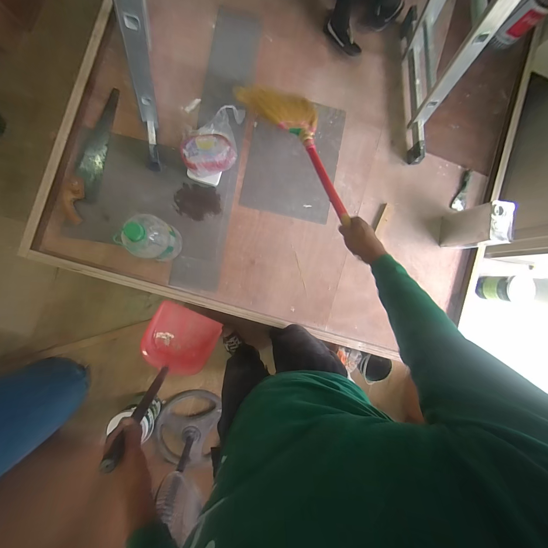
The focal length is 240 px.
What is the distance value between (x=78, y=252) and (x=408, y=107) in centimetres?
158.7

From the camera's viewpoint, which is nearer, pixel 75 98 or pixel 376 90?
pixel 75 98

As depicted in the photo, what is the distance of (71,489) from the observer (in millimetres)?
968

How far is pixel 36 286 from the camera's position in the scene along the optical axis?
1232 mm

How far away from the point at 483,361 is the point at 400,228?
0.97m

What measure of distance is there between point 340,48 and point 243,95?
60.1 cm

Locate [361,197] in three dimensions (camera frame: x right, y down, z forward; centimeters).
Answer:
(40.8, -35.5, 112.6)

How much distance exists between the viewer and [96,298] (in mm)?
1301

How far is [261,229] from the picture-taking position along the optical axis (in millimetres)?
1068

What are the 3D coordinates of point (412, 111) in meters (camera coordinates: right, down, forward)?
(0.630, -0.739, 1.101)

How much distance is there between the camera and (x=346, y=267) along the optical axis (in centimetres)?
111.7

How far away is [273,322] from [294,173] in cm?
66.6

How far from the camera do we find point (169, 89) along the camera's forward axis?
40.24 inches

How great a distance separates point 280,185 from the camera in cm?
106.8

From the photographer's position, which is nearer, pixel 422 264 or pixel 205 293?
pixel 205 293

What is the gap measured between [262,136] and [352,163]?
42.5cm

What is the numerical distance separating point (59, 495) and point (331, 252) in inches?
57.22

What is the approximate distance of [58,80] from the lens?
1.39m

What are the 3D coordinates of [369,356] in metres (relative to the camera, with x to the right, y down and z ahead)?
(0.499, 0.431, 1.269)

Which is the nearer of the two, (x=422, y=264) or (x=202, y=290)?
(x=202, y=290)

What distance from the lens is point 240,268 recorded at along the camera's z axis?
3.455 ft
